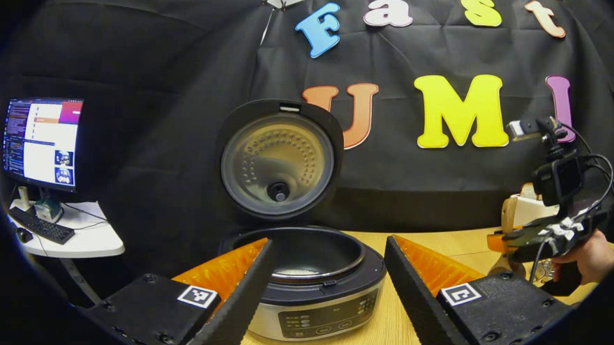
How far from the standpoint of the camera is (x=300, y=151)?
0.369 m

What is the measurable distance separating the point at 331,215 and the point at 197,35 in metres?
1.033

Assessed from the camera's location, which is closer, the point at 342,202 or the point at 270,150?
the point at 270,150

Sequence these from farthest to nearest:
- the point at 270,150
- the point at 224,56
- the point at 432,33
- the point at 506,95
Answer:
the point at 224,56 → the point at 432,33 → the point at 506,95 → the point at 270,150

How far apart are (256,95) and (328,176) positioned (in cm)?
75.7

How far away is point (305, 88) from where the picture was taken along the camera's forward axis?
0.884m

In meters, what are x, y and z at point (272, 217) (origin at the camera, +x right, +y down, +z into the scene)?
(-0.062, 0.092, 0.382)

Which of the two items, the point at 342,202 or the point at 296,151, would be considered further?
the point at 342,202

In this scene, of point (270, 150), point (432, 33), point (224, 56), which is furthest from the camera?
point (224, 56)

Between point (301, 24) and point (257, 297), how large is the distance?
123.5 centimetres

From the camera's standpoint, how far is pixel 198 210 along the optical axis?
84.0cm

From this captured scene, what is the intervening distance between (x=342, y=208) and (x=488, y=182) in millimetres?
521

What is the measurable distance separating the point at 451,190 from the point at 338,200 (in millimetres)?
394

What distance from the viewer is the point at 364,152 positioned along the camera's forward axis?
74.6cm

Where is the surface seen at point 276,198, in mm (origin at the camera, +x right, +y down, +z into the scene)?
(-52, 52, 375)

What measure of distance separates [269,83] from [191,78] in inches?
14.57

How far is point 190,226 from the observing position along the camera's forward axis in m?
0.814

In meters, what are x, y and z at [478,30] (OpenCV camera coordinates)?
(0.643, -0.599, 0.470)

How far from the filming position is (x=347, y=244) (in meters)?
0.331

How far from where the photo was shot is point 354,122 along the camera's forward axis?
2.522ft

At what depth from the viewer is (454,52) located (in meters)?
0.549

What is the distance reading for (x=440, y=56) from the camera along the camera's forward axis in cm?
58.1

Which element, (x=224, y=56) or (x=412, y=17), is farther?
(x=224, y=56)
